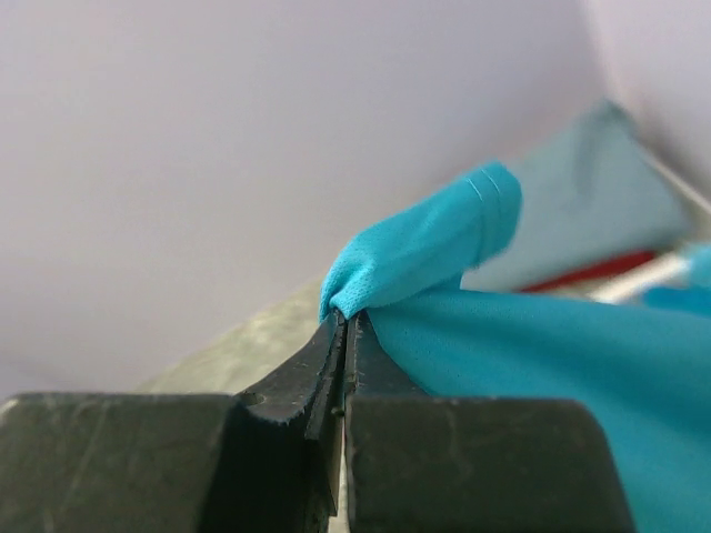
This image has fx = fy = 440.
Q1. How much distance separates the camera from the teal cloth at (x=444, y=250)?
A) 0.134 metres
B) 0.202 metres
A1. A

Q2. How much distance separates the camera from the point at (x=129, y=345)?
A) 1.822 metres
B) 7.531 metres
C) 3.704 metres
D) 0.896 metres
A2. D

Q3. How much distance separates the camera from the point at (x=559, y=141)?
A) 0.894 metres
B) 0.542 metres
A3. B

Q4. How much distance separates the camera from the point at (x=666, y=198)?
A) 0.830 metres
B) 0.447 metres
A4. B

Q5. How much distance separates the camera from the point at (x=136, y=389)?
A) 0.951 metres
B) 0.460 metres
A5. A

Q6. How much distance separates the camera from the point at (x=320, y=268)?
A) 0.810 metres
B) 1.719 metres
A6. A

